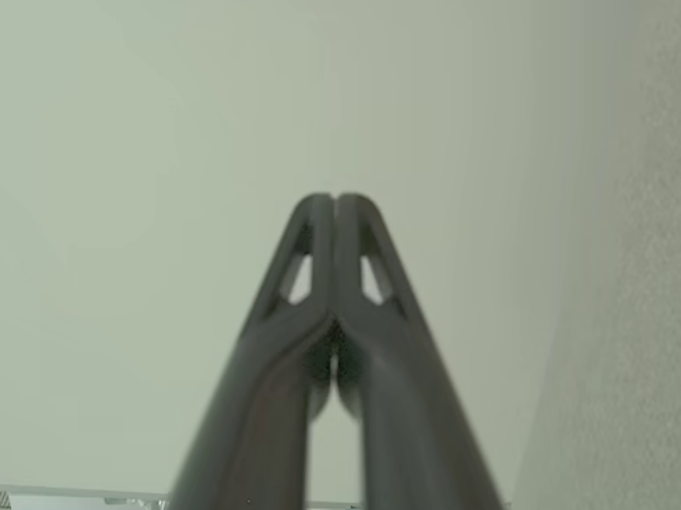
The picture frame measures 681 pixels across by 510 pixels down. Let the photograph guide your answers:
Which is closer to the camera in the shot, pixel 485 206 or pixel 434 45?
pixel 434 45

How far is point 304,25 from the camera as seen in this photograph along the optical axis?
0.678 metres

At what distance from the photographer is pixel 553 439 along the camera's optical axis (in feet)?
1.708

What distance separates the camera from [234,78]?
726 millimetres

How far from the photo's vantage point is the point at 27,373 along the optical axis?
43.31 inches

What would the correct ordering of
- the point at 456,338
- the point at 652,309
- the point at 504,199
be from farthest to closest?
the point at 456,338 > the point at 504,199 > the point at 652,309

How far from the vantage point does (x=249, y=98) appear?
0.739 meters

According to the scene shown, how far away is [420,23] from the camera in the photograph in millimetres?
666

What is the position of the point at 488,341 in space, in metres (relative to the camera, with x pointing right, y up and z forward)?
(0.207, -0.118, 0.974)

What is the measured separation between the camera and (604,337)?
396mm

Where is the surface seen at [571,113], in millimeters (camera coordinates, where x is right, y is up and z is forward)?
(249, 154, 723)

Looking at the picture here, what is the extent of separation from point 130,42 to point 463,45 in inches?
13.86

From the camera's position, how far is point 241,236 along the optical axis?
875 mm

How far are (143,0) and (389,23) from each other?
10.01 inches

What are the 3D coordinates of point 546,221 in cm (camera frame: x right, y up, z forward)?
(24.8, 4.3, 82.4)

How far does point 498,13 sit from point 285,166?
29.7cm

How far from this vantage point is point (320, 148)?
30.59 inches

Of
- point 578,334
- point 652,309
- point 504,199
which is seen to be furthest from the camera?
point 504,199

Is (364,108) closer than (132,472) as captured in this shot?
Yes

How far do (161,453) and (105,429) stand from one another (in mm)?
104

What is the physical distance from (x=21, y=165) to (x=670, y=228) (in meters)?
0.761

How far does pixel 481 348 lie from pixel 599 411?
0.584 m
